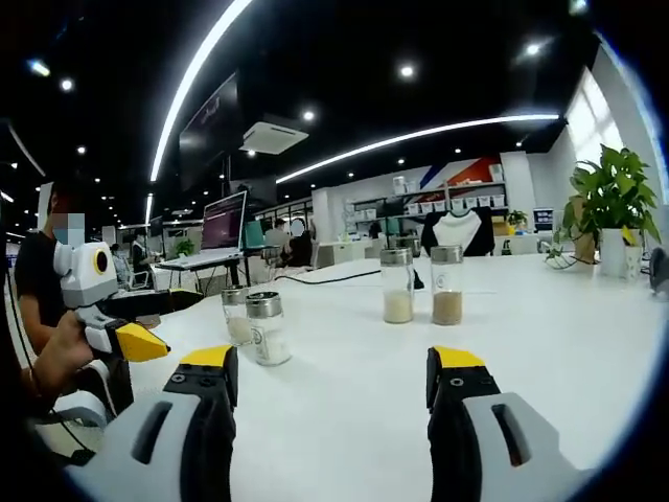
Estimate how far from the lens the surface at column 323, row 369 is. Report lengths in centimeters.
23.3 cm
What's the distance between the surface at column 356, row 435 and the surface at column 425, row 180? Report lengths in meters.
5.783 m
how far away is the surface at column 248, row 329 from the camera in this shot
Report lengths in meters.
0.307 m
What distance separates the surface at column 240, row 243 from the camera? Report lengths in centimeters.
77.5 cm
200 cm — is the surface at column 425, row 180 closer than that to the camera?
no
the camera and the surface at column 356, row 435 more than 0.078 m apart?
yes
